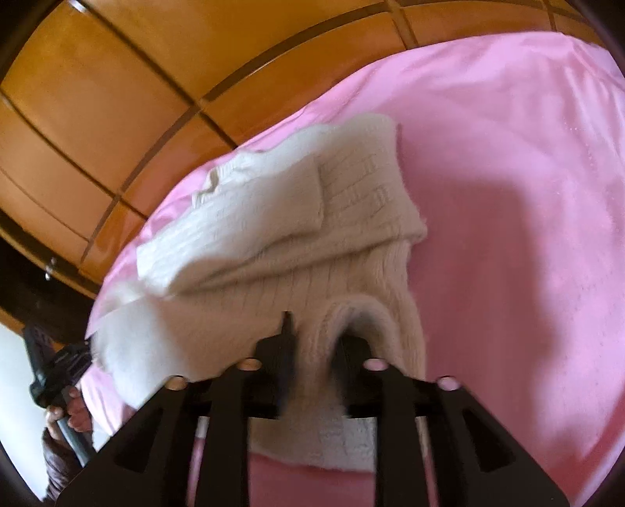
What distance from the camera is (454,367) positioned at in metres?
0.114

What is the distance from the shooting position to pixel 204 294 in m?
0.233

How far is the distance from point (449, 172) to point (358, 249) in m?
0.109

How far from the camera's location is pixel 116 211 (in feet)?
1.748

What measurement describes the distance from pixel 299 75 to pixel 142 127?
1.085ft

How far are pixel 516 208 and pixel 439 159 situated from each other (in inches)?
3.29

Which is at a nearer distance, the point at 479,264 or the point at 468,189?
the point at 479,264

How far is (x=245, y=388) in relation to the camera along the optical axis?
0.067 m

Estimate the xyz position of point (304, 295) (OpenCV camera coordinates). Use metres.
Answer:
(-0.007, 0.025, 0.175)

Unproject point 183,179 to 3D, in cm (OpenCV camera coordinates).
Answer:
(-28.2, -17.7, 44.8)

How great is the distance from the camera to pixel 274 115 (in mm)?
374

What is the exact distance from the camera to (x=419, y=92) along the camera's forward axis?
226mm

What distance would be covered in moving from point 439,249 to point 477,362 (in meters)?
0.081

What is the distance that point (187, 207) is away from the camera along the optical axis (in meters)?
0.438

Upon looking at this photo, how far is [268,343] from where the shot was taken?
0.299ft

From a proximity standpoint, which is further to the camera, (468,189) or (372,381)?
(468,189)

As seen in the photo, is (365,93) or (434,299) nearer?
(434,299)

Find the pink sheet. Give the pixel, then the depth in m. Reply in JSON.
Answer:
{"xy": [508, 195], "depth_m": 0.137}
